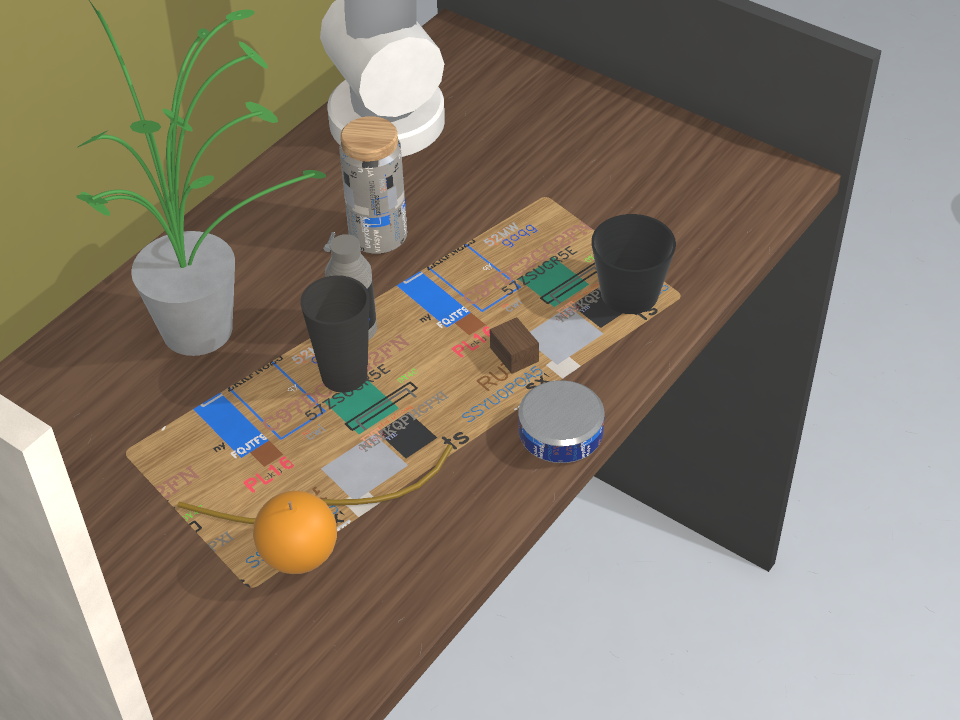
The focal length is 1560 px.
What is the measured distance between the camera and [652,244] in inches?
65.99

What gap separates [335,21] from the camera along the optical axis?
1.803m

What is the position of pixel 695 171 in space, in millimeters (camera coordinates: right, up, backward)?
(253, 221, -1828)

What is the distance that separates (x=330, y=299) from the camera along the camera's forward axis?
1.577m

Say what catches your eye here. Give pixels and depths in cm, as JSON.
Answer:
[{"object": "jar", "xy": [373, 184], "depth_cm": 166.1}]

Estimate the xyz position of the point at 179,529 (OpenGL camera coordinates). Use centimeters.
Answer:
(-28.8, -16.2, -149.2)

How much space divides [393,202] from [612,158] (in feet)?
0.994

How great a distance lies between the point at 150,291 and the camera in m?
1.575

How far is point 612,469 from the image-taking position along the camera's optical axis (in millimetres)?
2493

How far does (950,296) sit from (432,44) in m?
1.387

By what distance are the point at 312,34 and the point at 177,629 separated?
3.150 ft

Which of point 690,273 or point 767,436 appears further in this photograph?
point 767,436

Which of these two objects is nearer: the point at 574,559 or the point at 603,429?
the point at 603,429

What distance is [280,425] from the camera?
1.577 metres

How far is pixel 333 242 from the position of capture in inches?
62.13

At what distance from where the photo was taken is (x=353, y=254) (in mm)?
1570

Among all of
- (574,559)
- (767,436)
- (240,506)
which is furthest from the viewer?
(574,559)

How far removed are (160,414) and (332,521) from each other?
264 millimetres
